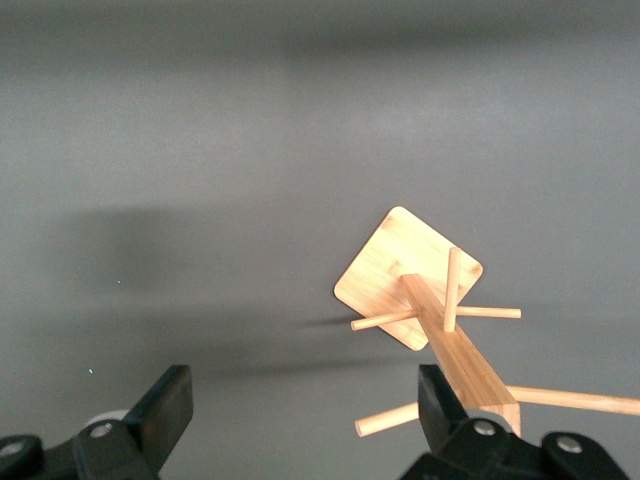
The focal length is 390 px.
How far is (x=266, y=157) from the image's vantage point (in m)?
0.550

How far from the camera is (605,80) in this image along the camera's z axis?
516 millimetres

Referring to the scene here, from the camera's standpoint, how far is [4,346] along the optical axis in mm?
608

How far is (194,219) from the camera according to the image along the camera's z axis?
56.7 cm

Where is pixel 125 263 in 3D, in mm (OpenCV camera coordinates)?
(-298, 33, 581)

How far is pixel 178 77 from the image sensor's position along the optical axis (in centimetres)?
54.0

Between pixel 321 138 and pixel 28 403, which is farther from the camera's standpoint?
pixel 28 403

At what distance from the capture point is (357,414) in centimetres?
59.9

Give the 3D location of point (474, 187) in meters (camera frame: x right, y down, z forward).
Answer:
(0.213, -0.076, 0.543)

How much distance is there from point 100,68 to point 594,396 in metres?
0.665

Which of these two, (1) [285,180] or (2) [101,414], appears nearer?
(1) [285,180]

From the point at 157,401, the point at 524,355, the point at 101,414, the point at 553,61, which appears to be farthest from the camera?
the point at 101,414

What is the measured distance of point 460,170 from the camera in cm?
54.1

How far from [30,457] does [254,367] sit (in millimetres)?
520

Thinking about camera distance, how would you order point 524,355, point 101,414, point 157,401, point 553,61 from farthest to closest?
point 101,414 → point 524,355 → point 553,61 → point 157,401

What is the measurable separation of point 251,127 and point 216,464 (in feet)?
1.744

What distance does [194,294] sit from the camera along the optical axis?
0.583m

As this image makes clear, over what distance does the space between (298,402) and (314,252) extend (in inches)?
9.38

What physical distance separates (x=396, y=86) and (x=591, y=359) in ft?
1.615

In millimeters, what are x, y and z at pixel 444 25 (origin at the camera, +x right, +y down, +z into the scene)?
(163, -290, 516)

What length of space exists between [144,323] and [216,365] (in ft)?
0.421

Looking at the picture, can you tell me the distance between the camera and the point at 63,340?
1.976ft
